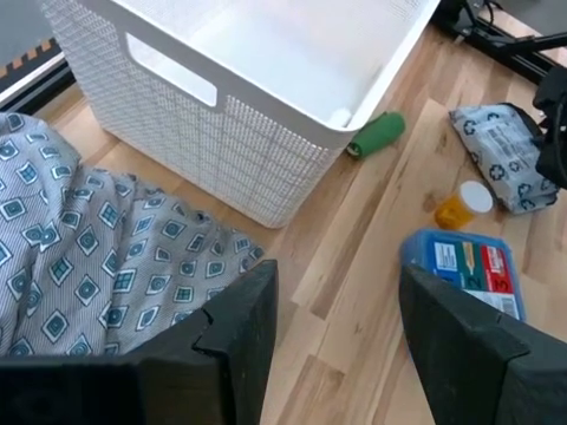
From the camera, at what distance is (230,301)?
0.259 feet

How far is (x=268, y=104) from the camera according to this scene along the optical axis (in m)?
0.267

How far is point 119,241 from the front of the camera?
33.3cm

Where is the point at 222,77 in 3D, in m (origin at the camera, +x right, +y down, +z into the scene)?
(-0.042, -0.093, 0.268)

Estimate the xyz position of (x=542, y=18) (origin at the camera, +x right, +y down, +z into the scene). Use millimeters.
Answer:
(1766, -1326, 2471)

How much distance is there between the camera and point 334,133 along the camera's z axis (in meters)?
0.261

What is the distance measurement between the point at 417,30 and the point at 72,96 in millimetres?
404

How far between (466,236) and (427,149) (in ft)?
0.559

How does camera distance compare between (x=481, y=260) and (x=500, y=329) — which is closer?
(x=500, y=329)

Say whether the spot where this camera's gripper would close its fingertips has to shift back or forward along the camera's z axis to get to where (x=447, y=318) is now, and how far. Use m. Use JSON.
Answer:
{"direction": "back", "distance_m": 0.033}

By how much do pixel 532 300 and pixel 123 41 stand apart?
0.551m

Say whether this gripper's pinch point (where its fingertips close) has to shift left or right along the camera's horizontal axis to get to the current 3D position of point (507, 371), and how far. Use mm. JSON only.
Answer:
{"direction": "right", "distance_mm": 17}

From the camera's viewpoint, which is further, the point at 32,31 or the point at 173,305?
the point at 32,31

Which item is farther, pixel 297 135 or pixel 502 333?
pixel 297 135

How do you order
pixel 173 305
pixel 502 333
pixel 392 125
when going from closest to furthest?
1. pixel 502 333
2. pixel 173 305
3. pixel 392 125

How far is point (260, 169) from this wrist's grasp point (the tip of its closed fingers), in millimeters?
249

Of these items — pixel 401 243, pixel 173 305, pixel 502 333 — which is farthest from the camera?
pixel 401 243

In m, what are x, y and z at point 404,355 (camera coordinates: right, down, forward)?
(0.136, 0.161, 0.419)

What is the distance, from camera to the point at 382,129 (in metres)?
0.531

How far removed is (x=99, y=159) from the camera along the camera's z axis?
0.450 m

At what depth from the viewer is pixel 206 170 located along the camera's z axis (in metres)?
0.409

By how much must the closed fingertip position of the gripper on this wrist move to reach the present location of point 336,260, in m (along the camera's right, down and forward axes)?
(0.046, 0.037, 0.346)

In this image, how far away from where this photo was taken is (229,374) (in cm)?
6.2

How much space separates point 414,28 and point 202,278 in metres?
0.297

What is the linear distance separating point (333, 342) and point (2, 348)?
286 millimetres

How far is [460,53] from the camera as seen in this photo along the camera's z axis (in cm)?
70.1

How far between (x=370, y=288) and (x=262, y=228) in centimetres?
14.6
